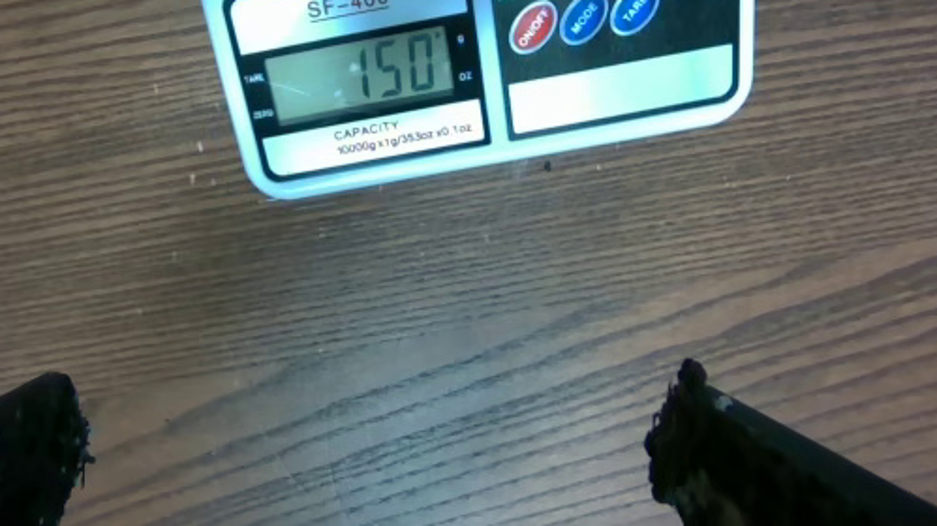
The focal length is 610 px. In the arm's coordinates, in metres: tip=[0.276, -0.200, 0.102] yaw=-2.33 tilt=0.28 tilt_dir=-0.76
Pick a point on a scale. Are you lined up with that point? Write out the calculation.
Scale: at (474, 15)
Where the gripper would land: (379, 239)
Gap right in the image ~ 0.026 m
Gap up in the image ~ 0.070 m
Image right, in the arm's axes = (cos(yaw), sin(yaw)) = (cos(-2.33), sin(-2.33)) = (-0.688, -0.725)
Image up, in the arm's axes = (-sin(yaw), cos(yaw)) = (0.725, -0.688)
Move = gap right * image right + gap up * image up = 0.026 * (-0.688, -0.725) + 0.070 * (0.725, -0.688) = (0.033, -0.067) m
New position = tip + move = (0.276, -0.200) + (0.033, -0.067) = (0.309, -0.267) m
Distance to move = sqrt(0.033**2 + (-0.067)**2) = 0.075 m
Lined up (within 0.02 m)? 0.075 >= 0.02, so no
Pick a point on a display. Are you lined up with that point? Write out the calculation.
Display: at (365, 74)
Where the gripper would land: (379, 239)
Gap right in the image ~ -0.004 m
Gap up in the image ~ 0.054 m
Image right, in the arm's axes = (cos(yaw), sin(yaw)) = (cos(-2.33), sin(-2.33)) = (-0.688, -0.725)
Image up, in the arm's axes = (-sin(yaw), cos(yaw)) = (0.725, -0.688)
Move = gap right * image right + gap up * image up = -0.004 * (-0.688, -0.725) + 0.054 * (0.725, -0.688) = (0.042, -0.034) m
New position = tip + move = (0.276, -0.200) + (0.042, -0.034) = (0.318, -0.234) m
Distance to move = sqrt(0.042**2 + (-0.034)**2) = 0.054 m
Lined up (within 0.02 m)? 0.054 >= 0.02, so no
